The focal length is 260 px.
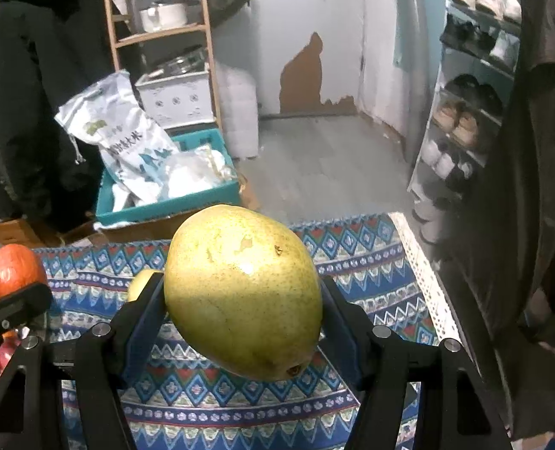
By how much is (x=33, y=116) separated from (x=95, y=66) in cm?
23.1

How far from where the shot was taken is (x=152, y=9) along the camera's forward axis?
495mm

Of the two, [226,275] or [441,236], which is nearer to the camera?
[226,275]

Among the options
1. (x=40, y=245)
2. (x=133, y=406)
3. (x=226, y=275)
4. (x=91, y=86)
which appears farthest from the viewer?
(x=40, y=245)

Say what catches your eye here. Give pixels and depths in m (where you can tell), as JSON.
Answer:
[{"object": "yellow fruit", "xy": [140, 284]}, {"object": "large yellow-green pear", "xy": [242, 290], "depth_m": 0.080}, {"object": "orange", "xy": [14, 269]}]

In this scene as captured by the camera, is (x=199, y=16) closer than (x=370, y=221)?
No

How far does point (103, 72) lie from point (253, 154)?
83.3 centimetres

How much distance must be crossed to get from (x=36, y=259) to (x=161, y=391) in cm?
26.0

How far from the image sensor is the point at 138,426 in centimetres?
22.5

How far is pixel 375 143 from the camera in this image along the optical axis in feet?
4.744

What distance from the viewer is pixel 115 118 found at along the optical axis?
52.5 centimetres

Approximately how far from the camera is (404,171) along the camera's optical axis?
1268 millimetres

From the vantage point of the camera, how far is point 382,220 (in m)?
0.450

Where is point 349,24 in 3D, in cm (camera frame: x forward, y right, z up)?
(124.5, 50.2, 123.1)

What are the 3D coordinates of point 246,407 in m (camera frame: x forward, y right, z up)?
(0.271, -0.030, -0.230)

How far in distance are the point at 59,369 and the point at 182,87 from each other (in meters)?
0.762

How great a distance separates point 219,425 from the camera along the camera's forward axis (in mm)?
248

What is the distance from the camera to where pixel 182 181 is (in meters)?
0.584
